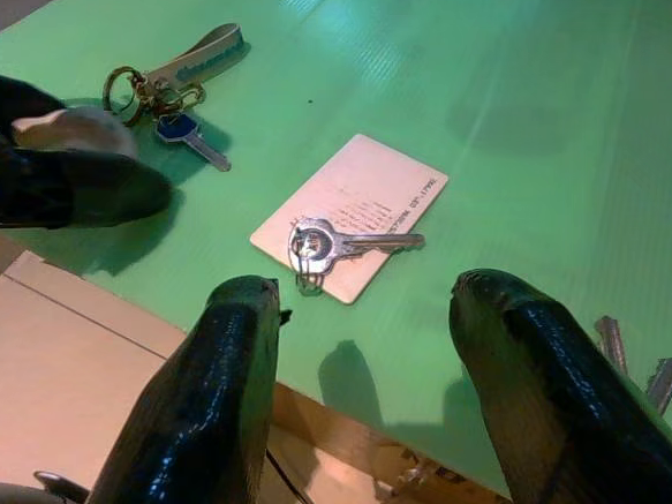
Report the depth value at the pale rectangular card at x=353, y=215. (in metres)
0.187 m
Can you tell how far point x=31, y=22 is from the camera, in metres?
0.285 m
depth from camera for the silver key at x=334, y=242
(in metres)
0.176 m
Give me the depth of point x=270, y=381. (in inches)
3.6 in
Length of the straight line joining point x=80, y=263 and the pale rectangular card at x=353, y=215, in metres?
0.107 m
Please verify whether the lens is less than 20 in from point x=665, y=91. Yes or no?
yes
